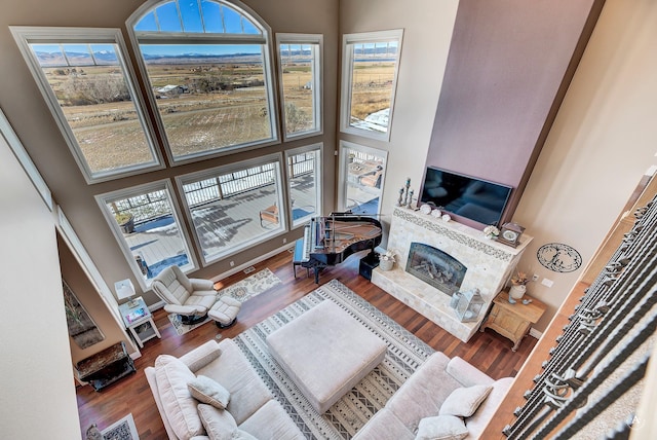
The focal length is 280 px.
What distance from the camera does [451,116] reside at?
14.8 feet

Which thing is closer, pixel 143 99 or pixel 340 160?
pixel 143 99

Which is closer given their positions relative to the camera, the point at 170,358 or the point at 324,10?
the point at 170,358

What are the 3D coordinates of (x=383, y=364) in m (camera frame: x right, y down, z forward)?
(0.87, 2.28, 4.47)

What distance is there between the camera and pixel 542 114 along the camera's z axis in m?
3.66

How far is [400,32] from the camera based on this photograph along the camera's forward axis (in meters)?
4.93

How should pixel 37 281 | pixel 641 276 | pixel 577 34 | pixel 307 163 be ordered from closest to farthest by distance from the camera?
pixel 641 276, pixel 37 281, pixel 577 34, pixel 307 163

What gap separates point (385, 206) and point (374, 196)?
18.0 inches

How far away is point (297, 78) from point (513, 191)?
14.7ft

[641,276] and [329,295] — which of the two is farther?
[329,295]

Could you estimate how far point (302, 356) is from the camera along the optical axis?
4.00m

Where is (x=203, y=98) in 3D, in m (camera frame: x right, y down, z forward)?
(-2.18, -2.12, 4.95)

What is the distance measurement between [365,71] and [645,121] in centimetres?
432

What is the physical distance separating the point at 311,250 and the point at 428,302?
247 cm

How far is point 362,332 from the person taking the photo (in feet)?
14.2

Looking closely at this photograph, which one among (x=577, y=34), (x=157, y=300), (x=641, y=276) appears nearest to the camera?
(x=641, y=276)

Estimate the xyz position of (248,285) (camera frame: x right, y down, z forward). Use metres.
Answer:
(-1.69, 1.39, 6.04)

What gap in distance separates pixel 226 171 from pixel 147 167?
52.0 inches

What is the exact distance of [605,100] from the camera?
348 cm

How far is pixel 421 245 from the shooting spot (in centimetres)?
552

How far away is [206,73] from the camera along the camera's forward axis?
15.8ft

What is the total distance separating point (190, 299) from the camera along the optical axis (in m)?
5.12

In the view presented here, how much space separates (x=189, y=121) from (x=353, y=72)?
3.49m
